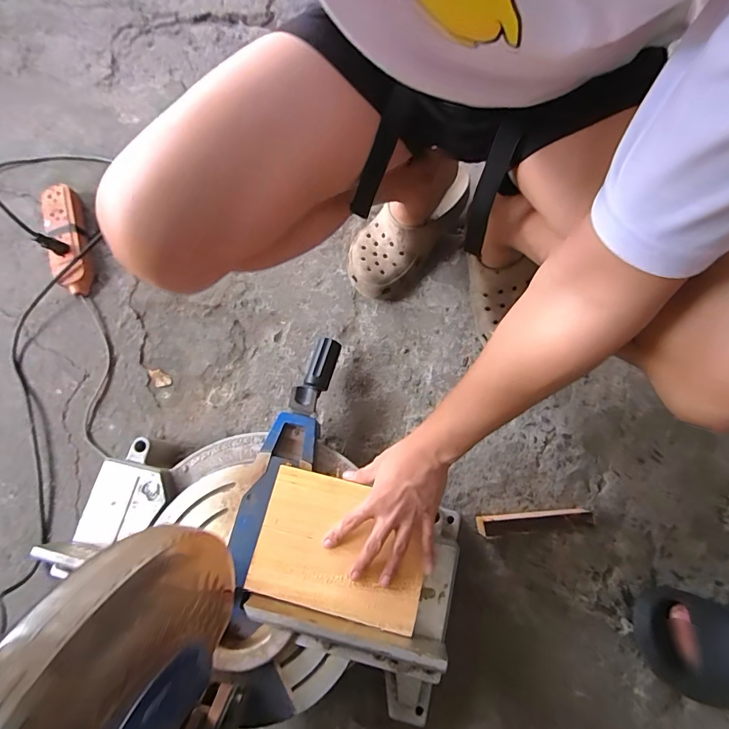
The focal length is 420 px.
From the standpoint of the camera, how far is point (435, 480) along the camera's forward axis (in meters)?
0.460

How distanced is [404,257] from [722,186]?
490mm

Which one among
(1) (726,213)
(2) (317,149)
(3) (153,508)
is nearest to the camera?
(1) (726,213)

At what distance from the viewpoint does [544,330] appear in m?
0.297

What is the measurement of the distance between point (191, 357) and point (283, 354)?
153mm

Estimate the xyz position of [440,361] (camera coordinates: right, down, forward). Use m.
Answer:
(0.120, -0.004, 0.654)

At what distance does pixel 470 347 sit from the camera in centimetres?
65.6

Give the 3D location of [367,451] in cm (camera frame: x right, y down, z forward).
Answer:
(0.5, 13.1, 62.7)

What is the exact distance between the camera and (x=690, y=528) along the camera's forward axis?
1.821 ft

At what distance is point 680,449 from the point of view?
595mm

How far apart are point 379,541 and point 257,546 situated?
0.498 feet

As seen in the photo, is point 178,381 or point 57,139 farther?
point 57,139

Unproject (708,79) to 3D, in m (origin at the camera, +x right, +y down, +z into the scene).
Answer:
(0.147, -0.122, 0.176)

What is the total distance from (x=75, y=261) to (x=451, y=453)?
2.261 feet

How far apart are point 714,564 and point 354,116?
0.733 m

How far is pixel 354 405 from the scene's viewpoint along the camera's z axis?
2.122ft

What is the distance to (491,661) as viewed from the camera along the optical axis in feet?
1.741

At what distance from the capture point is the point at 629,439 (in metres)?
0.590

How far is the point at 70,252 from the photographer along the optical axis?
72.3 centimetres

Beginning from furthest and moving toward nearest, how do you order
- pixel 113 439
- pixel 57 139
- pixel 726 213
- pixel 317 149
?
pixel 57 139
pixel 113 439
pixel 317 149
pixel 726 213

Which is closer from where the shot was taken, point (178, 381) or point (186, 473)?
point (186, 473)

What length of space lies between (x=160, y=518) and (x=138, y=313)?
361mm

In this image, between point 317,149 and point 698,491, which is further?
point 698,491
